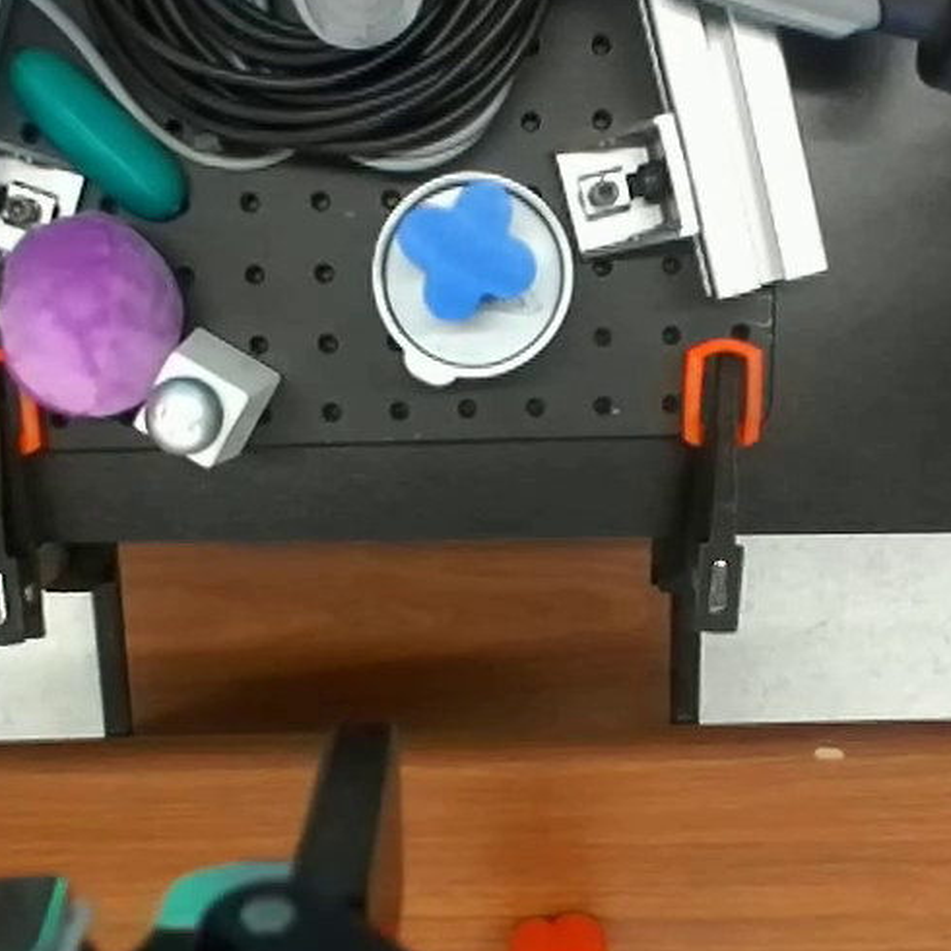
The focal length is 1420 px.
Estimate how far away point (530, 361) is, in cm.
52.8
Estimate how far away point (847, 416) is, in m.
0.543
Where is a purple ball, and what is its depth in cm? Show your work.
Location: (92, 295)
Opposite edges: (90, 214), (90, 416)
Apparent span = 416 − 214 = 202 px
Actual span ≈ 6.7 cm
Depth = focal length × actual span ÷ apparent span = 1420 × 6.7 ÷ 202 = 47.1 cm
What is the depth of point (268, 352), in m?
0.521
